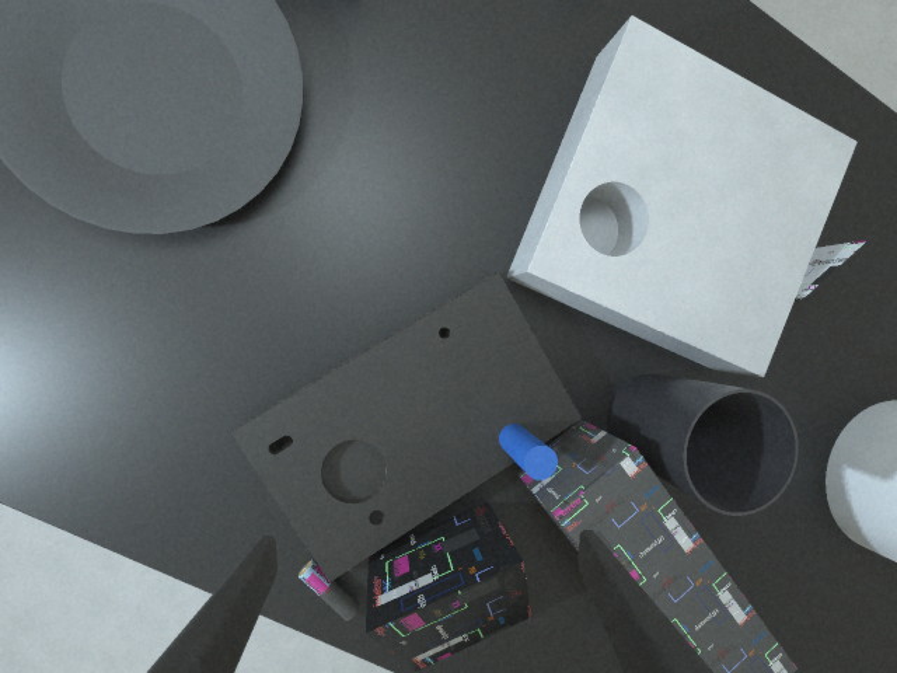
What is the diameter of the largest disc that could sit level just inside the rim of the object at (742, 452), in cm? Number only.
7.5
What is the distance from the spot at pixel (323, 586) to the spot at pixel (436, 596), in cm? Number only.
11.0
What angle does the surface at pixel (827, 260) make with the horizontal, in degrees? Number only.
90
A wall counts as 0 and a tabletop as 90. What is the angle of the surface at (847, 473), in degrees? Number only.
0
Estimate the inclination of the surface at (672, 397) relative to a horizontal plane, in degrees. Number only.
88
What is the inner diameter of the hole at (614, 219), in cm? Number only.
5.1
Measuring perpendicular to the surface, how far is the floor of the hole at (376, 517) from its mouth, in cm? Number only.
0.8
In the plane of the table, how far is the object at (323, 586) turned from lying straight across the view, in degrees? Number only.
47
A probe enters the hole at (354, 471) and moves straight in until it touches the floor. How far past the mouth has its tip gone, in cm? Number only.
0.8
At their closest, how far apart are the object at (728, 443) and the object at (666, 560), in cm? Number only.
0.8
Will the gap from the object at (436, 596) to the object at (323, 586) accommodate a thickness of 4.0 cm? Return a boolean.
false
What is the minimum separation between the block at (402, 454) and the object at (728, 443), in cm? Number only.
3.1
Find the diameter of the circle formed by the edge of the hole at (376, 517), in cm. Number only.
1.1
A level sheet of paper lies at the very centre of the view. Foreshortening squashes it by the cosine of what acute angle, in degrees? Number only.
9
